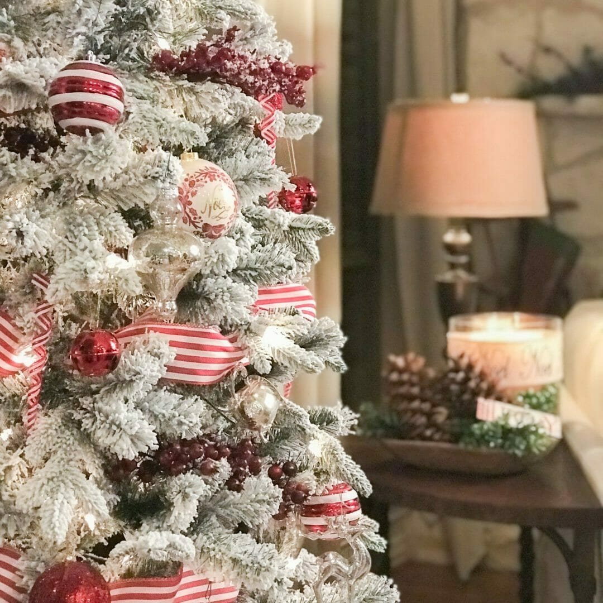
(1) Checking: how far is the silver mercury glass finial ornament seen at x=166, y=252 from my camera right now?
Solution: 1.24 meters
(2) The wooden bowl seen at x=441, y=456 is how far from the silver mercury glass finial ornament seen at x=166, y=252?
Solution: 0.87 meters
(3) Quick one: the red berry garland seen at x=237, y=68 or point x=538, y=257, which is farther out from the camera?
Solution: Point x=538, y=257
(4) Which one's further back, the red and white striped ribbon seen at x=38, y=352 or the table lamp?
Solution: The table lamp
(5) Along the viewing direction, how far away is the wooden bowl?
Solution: 1.95 meters
